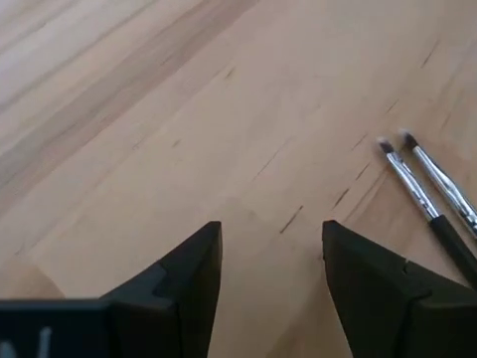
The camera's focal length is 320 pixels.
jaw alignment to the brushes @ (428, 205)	60mm to the right, 5mm up.
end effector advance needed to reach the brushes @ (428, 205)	16mm.
